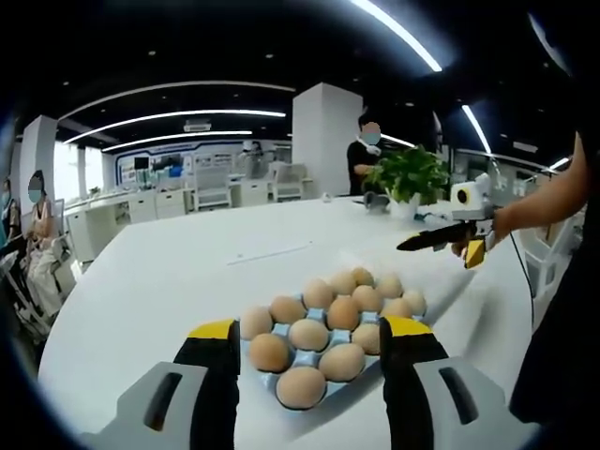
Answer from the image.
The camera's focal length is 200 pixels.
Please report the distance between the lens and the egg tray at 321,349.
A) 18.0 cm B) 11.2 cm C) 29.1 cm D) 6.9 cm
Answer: A) 18.0 cm
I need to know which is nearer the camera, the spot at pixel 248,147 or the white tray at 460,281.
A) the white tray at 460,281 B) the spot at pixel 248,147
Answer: A) the white tray at 460,281
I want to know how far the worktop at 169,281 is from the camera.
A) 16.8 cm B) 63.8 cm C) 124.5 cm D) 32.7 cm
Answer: D) 32.7 cm
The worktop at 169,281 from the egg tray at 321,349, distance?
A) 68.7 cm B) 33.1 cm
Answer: B) 33.1 cm
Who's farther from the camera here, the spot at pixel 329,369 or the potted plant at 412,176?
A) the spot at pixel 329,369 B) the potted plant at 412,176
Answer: B) the potted plant at 412,176
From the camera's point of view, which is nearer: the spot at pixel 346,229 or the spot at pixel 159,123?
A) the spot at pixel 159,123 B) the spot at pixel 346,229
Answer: B) the spot at pixel 346,229
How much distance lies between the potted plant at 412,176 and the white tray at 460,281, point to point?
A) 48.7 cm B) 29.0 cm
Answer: A) 48.7 cm
